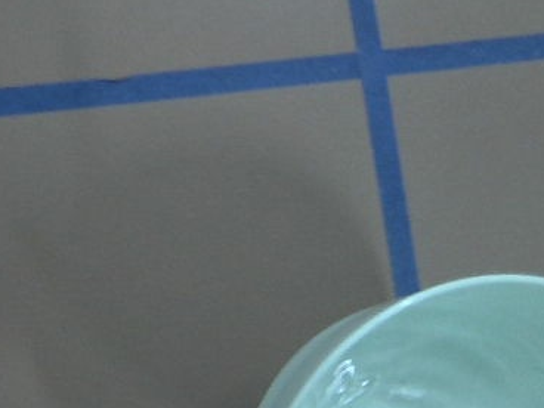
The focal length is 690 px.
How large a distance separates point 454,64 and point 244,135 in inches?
3.34

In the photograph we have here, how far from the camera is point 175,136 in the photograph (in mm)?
243

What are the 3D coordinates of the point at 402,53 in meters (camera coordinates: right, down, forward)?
(0.049, -0.056, 0.262)

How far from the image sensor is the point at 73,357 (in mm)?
235

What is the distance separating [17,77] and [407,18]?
145 mm

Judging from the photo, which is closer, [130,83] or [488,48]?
[130,83]

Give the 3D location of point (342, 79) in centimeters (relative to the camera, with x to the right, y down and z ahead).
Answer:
(2.6, -4.6, 25.7)

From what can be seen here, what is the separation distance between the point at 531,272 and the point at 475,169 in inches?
1.75

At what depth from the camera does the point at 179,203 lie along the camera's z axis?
24.4 centimetres

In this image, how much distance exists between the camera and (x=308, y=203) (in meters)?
0.25

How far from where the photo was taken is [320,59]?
255 mm

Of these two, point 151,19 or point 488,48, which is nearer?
point 151,19

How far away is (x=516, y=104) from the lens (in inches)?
10.66

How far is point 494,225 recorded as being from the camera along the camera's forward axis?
26.8 cm

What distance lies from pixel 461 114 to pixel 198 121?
100 millimetres

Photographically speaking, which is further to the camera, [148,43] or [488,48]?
[488,48]

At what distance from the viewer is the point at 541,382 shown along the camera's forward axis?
0.23 m

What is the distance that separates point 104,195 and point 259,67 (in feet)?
0.24

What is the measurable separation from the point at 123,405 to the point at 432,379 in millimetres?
106

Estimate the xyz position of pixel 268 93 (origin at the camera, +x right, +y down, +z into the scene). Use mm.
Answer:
(-1, -40, 251)

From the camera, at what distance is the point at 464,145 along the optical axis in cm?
26.6
